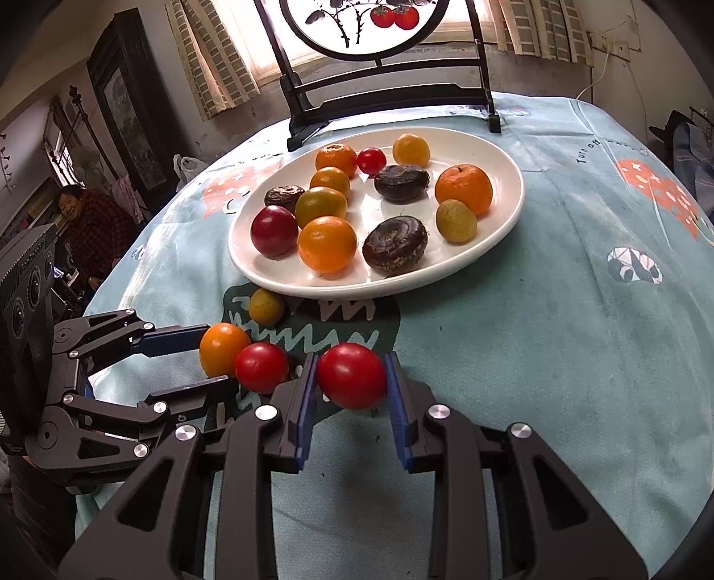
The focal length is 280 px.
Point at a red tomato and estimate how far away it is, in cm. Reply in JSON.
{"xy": [353, 375], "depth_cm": 10.5}
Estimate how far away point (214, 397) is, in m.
0.13
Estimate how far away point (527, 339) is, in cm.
12.6
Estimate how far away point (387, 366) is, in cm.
11.1
